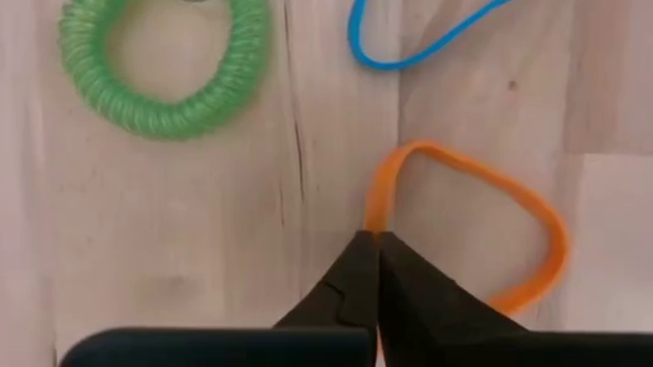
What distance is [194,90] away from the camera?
0.10 m

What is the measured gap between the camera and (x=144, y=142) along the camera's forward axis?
4.18 inches

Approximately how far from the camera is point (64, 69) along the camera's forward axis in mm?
103

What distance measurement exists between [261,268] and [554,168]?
82 mm

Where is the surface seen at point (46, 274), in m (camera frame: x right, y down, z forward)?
(-0.076, 0.025, 0.113)

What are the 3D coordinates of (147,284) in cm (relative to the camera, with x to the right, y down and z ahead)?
(-4.9, 2.7, 11.2)

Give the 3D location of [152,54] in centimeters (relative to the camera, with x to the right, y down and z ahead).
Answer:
(-4.4, -3.2, 10.2)

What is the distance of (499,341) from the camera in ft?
0.13

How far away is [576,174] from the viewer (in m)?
0.10

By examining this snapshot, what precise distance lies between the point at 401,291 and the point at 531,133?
6.0 centimetres

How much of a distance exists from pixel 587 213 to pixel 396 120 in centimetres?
5.8

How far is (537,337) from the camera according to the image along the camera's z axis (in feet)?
0.12

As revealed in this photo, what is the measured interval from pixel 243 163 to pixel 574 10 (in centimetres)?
9.4

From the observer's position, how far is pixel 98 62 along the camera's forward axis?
9.9 cm

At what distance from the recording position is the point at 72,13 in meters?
0.10

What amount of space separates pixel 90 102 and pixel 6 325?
0.07m

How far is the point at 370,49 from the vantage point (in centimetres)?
10.1

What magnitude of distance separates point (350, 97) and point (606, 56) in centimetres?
6.8
